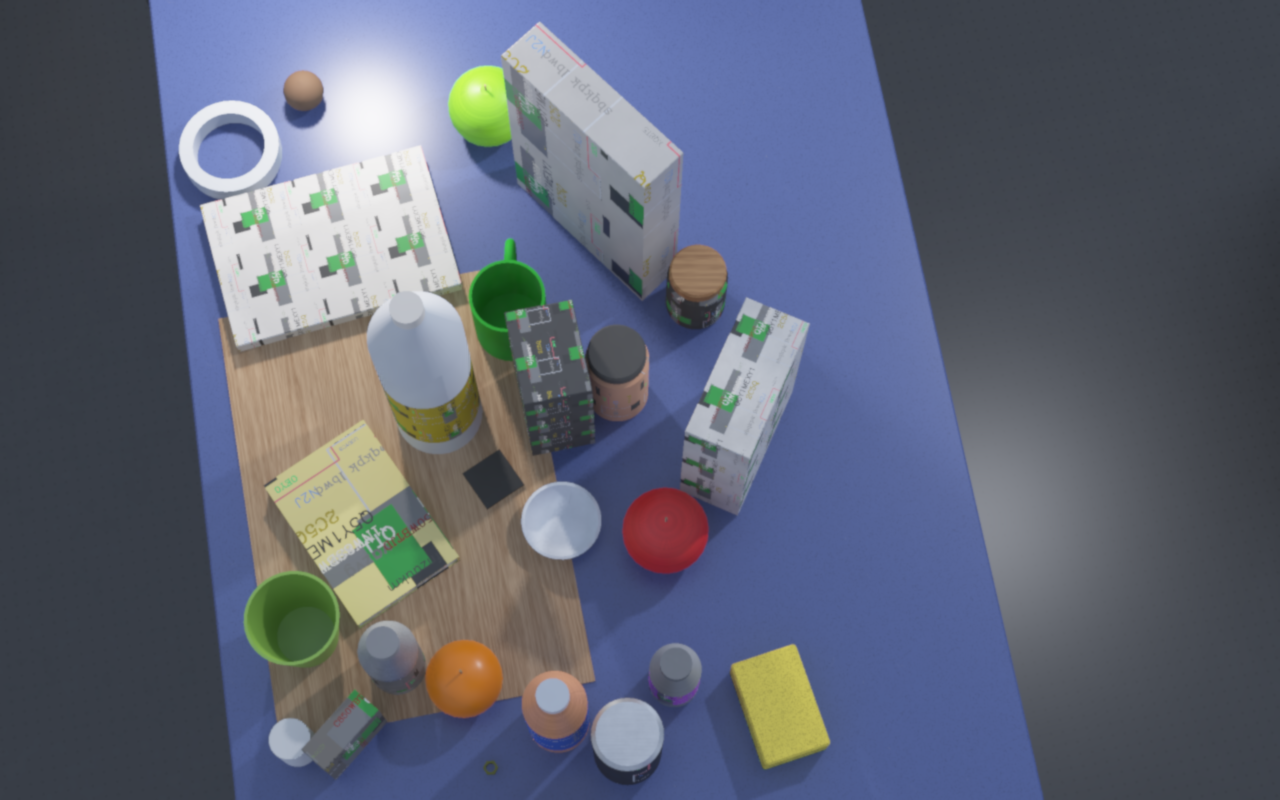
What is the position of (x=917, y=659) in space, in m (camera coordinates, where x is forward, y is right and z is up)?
(1.938, 0.272, -0.254)

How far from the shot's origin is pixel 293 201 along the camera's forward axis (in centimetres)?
206.1

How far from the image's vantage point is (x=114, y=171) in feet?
10.188

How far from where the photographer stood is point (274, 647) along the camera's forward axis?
1.913m

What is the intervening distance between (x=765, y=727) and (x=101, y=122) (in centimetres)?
175.3

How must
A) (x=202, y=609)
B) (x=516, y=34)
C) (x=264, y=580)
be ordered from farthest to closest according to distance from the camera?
(x=202, y=609), (x=516, y=34), (x=264, y=580)

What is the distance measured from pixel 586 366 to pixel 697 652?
1.031ft

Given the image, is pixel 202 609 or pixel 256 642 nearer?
pixel 256 642

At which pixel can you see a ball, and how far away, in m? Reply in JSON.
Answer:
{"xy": [303, 90], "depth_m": 2.075}

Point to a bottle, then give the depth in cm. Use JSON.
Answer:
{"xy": [556, 711], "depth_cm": 175.9}

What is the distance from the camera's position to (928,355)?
2033mm

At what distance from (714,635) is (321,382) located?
47.6 centimetres

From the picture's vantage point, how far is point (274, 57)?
213.1 centimetres

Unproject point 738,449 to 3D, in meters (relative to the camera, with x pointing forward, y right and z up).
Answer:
(1.784, 0.089, -0.045)

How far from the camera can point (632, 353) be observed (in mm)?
1892

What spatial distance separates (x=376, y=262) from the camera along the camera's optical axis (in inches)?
80.34

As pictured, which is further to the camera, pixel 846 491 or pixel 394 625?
pixel 846 491

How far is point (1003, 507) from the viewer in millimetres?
2949

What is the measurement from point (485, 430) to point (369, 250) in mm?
226
